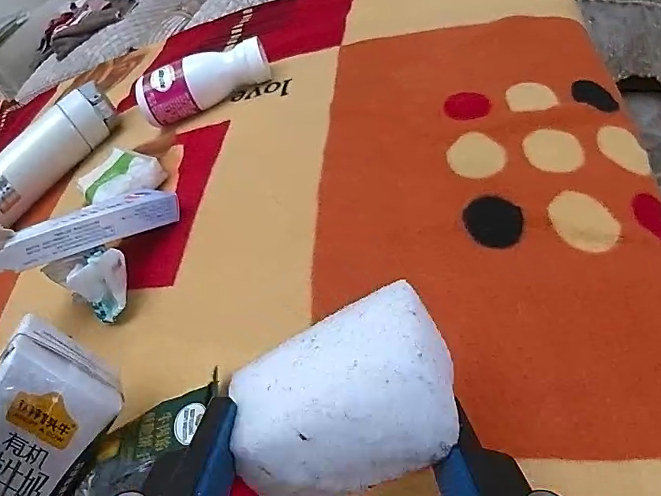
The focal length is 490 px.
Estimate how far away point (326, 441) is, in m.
0.095
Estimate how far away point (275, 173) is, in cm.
28.7
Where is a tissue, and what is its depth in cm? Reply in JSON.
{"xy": [349, 405], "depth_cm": 9.4}
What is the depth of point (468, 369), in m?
0.173
